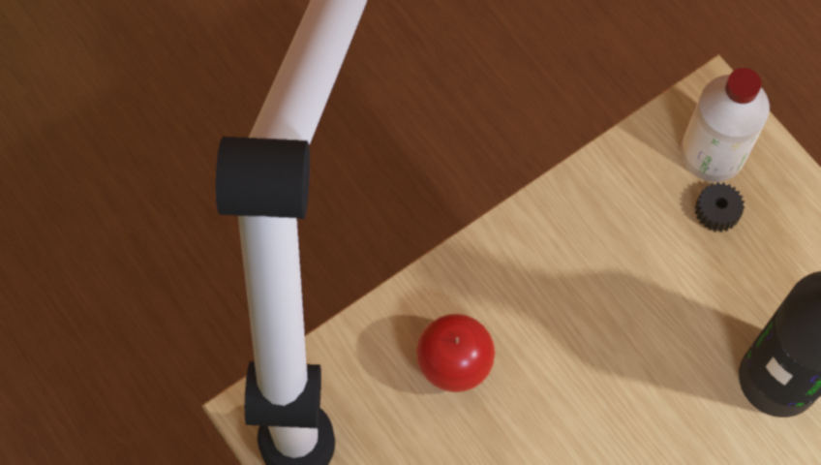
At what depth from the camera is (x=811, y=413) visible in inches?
54.07

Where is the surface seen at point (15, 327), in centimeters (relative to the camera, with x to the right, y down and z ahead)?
(-60.2, 14.5, 227.9)

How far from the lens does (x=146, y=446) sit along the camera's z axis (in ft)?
7.257

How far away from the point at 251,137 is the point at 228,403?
43.5cm

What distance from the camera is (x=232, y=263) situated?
2317 mm

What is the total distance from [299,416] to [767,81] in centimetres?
147.3

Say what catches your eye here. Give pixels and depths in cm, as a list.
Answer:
- gear (716,214): 142.4 cm

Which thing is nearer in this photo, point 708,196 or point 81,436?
point 708,196

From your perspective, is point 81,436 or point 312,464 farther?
point 81,436

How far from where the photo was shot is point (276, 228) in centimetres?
100.8

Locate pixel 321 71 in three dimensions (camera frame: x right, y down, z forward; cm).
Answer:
(-6.3, -11.4, 106.1)

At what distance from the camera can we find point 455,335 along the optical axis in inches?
52.41

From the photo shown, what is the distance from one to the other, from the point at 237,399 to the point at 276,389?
22.5cm

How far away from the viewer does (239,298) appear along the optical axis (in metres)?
2.297

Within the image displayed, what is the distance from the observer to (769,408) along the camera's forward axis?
4.449ft

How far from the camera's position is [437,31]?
8.097ft

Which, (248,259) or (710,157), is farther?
(710,157)

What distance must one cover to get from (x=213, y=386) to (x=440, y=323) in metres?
0.970
